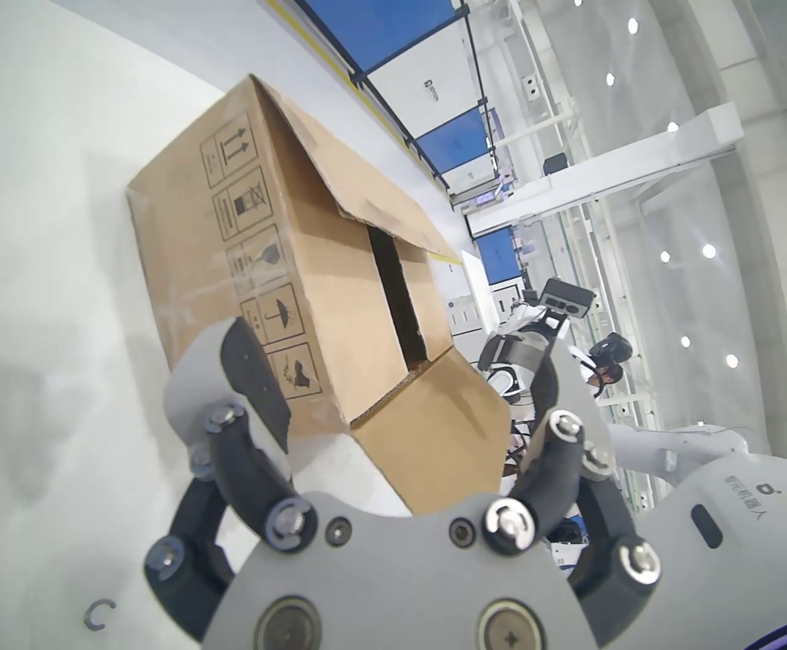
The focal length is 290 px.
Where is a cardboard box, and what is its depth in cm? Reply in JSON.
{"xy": [258, 215], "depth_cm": 18.9}
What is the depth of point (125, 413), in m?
0.205
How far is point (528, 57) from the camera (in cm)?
458.0
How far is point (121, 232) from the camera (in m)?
0.230
